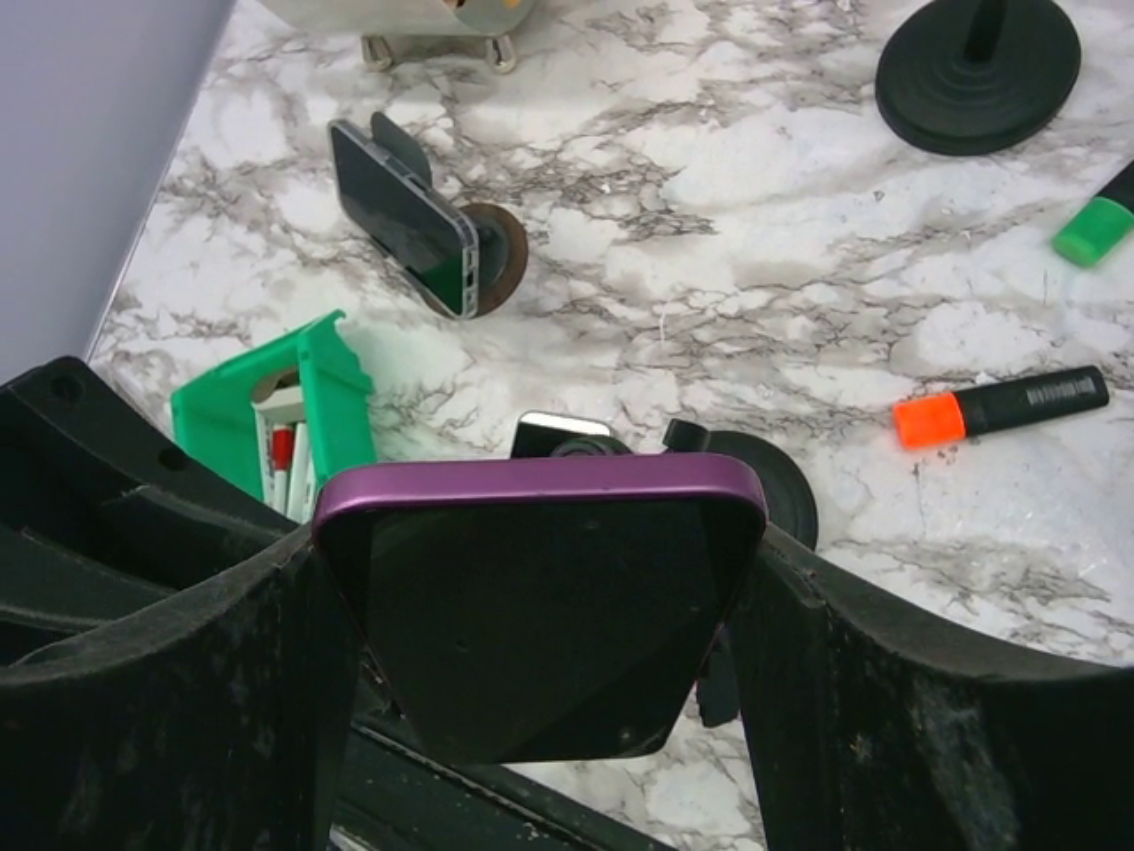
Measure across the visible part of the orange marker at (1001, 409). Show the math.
True size ≈ 2.4 cm
Endpoints: (996, 384), (1006, 427)
Size in the image = √((1006 − 996)² + (427 − 384)²) = 44 px
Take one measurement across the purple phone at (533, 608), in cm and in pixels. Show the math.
True size ≈ 6.9 cm
Endpoints: (355, 617), (734, 600)
Size in the image = √((734 − 355)² + (617 − 600)²) = 379 px
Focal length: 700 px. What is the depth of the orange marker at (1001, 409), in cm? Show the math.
Depth = focal length × true size / size in the image = 700 × 2.4 / 44 = 38.2 cm
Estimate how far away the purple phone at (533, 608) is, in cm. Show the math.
Depth = focal length × true size / size in the image = 700 × 6.9 / 379 = 12.7 cm
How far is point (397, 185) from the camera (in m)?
0.418
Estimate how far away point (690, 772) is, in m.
0.404
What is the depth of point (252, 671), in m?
0.090
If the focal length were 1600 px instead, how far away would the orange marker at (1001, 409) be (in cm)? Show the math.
Depth = focal length × true size / size in the image = 1600 × 2.4 / 44 = 87.3 cm
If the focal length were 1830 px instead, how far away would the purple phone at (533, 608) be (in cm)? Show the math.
Depth = focal length × true size / size in the image = 1830 × 6.9 / 379 = 33.3 cm
